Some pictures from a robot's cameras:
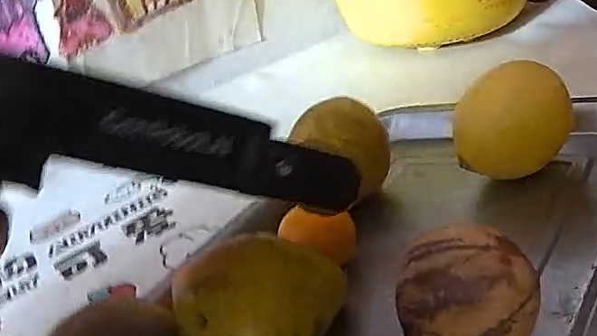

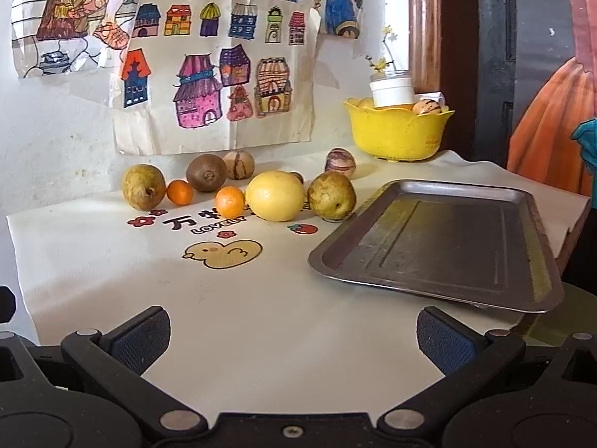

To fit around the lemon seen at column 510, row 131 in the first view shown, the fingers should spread 0.060 meters.
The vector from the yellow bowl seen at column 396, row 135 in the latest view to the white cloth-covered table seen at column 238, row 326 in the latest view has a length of 0.487 meters.
